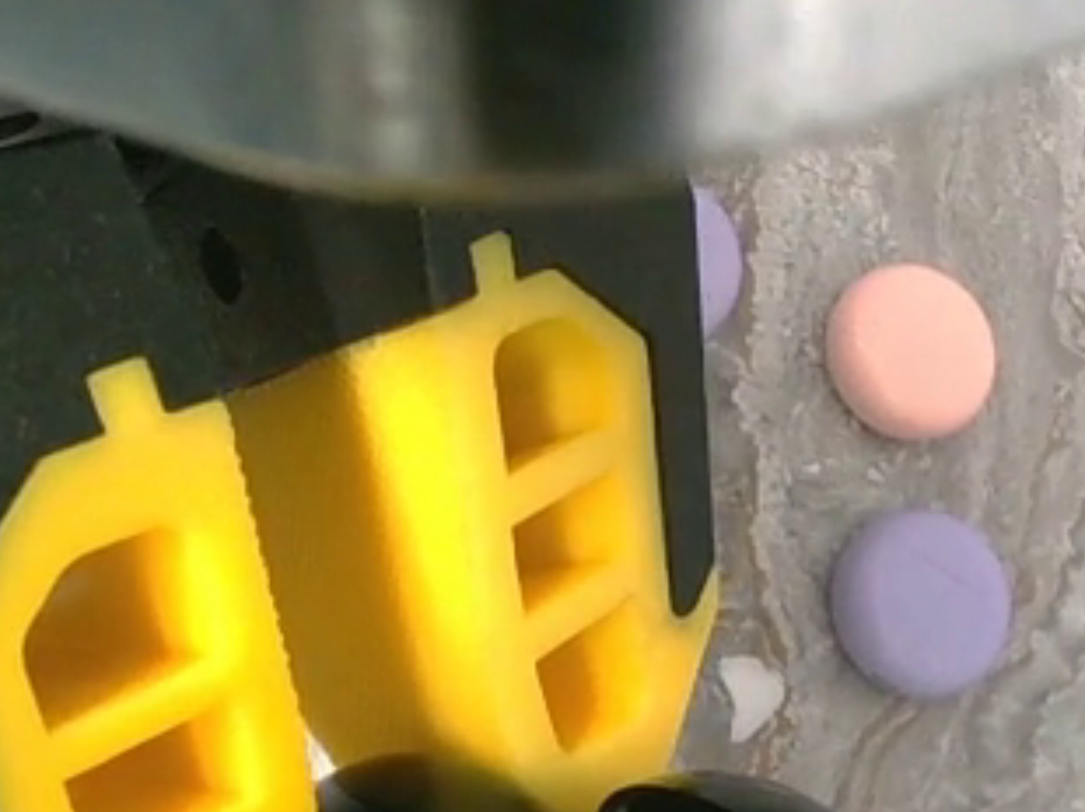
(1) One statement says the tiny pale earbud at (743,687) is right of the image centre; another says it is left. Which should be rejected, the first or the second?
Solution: the second
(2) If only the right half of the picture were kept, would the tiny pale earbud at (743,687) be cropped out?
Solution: no
